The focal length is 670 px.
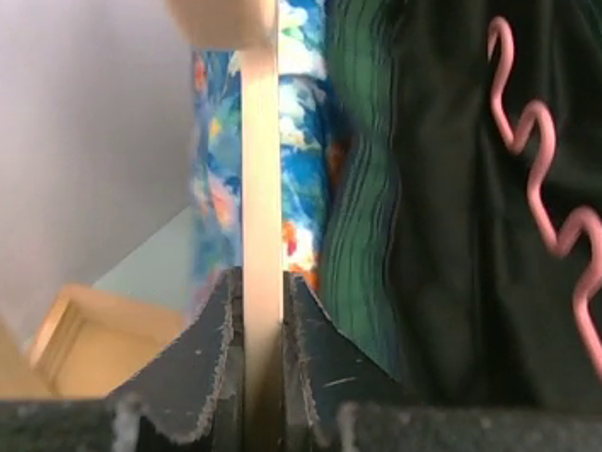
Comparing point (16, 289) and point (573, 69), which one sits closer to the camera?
point (573, 69)

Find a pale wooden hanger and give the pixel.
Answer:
(261, 123)

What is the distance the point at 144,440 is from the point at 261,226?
0.082 meters

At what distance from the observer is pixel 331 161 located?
236 mm

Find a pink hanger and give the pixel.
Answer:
(570,243)

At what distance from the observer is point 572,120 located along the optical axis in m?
0.265

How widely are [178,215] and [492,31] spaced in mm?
507

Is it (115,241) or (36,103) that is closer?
(36,103)

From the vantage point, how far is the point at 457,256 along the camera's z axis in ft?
0.812

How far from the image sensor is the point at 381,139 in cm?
22.7

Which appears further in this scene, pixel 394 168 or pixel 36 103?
pixel 36 103

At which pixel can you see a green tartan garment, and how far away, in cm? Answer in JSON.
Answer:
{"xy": [451, 140], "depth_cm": 25.3}

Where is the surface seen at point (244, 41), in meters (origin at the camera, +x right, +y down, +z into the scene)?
(-0.009, -0.030, 0.106)

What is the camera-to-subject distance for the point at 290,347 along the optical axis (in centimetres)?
10.0

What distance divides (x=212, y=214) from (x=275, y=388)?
0.160 meters

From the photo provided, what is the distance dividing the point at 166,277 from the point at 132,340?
0.252 feet

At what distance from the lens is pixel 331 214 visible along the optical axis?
22.5cm

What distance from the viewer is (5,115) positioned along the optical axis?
0.458 m

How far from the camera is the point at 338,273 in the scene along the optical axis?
8.39 inches

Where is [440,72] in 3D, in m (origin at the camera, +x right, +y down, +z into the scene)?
(0.053, -0.059, 0.253)
